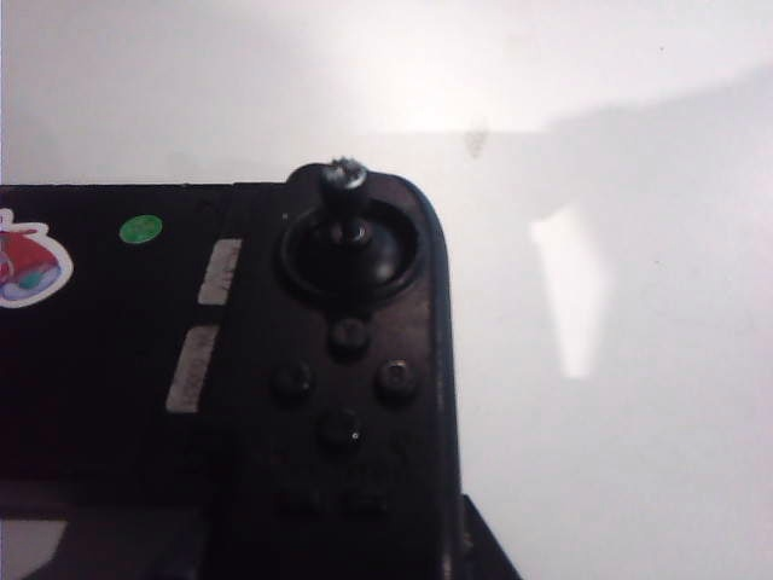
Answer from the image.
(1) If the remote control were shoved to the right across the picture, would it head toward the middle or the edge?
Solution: The middle
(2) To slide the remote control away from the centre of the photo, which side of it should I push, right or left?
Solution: Right
